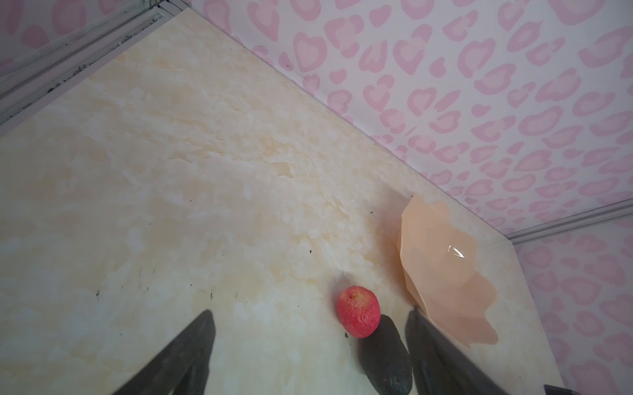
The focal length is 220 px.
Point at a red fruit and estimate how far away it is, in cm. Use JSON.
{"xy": [357, 303], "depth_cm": 28.1}
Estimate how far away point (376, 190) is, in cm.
47.8
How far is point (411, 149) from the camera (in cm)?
60.4
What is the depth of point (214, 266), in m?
0.254
